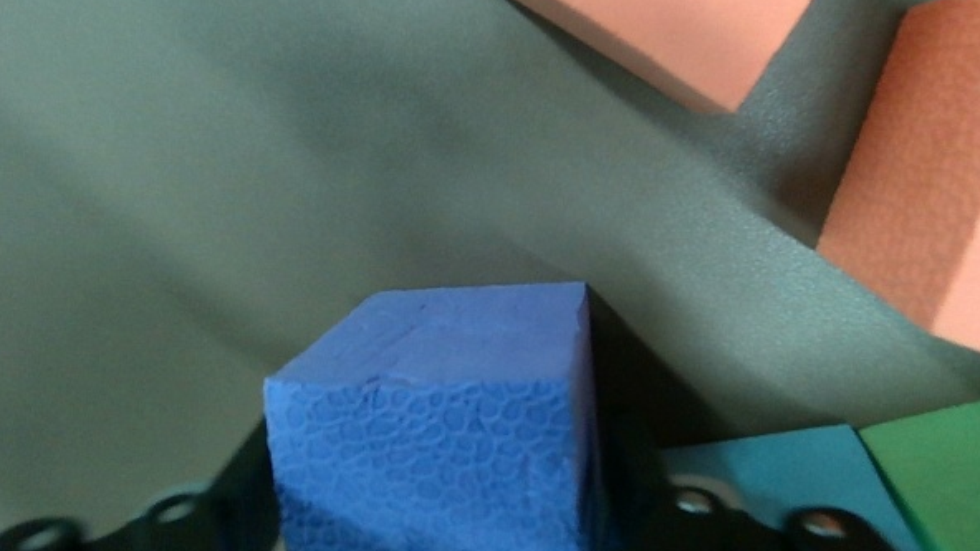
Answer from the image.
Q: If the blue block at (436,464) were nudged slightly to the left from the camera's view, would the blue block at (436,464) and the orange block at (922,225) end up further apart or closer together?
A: further apart
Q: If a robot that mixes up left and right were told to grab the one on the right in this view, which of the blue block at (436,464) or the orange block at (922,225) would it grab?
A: the blue block
